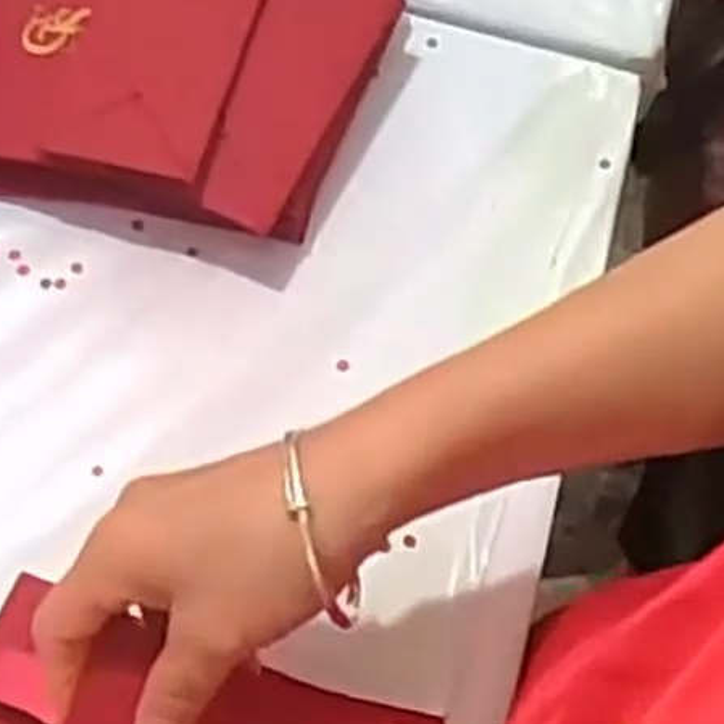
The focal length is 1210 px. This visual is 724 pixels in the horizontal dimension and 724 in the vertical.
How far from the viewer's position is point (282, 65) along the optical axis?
516mm

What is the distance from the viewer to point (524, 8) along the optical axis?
579 mm

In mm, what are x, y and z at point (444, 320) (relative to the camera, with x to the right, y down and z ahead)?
(34, -18, 517)

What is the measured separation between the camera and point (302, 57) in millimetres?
517

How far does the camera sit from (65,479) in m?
0.47

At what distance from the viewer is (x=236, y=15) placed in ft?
1.72

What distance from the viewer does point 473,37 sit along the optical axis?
1.876 ft

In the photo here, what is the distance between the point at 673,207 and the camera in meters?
0.77

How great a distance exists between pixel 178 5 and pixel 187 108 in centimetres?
5.7

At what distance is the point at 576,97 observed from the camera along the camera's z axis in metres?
0.57

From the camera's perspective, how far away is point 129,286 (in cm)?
50.4

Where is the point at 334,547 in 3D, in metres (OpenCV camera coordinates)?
(-0.008, 0.051, 0.335)

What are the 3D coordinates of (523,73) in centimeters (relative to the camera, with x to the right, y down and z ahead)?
(7.5, -13.6, 57.1)

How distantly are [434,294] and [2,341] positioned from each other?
0.18 metres

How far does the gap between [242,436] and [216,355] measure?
3.6 centimetres
